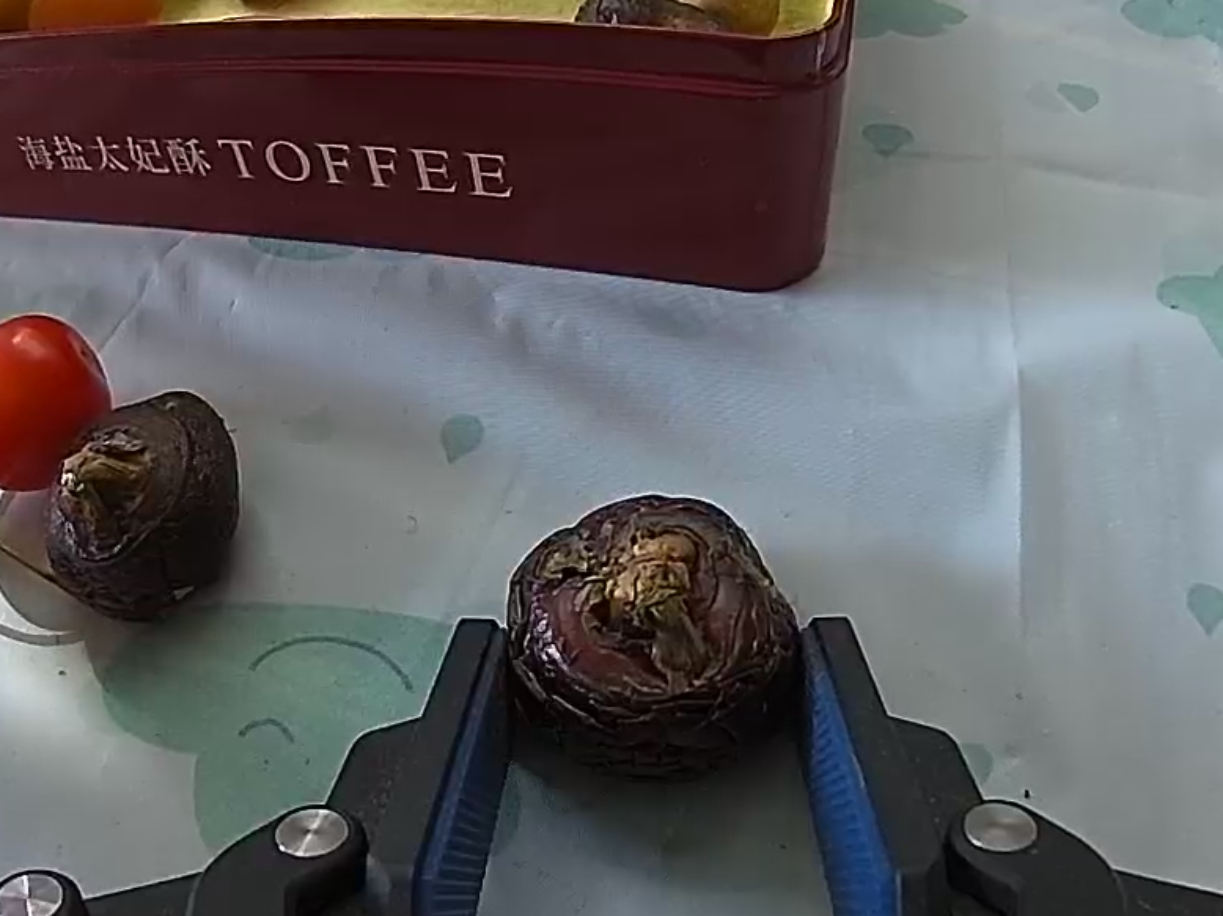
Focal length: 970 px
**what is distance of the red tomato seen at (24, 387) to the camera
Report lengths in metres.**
around 0.134 metres

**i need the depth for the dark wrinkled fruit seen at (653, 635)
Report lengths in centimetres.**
around 10.8 centimetres

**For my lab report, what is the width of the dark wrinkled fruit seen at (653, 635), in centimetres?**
around 3.4 centimetres

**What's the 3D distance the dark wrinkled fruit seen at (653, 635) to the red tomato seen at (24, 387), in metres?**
around 0.109 metres

